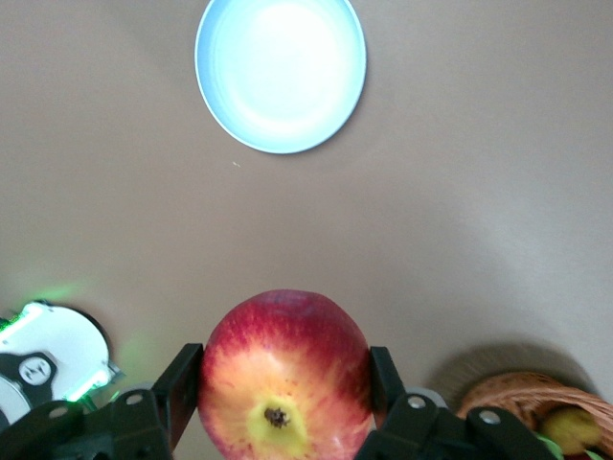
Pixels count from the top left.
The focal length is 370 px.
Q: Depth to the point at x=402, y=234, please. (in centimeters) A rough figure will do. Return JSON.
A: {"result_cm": 49}
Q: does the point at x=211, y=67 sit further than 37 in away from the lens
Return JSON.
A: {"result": false}
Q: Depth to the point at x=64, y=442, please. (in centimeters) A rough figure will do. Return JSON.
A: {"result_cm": 10}
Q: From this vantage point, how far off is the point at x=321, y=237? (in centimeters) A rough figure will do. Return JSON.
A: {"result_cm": 51}
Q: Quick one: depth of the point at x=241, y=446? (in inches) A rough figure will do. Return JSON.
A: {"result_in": 5}
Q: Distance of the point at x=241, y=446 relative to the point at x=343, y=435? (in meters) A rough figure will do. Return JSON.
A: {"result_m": 0.04}
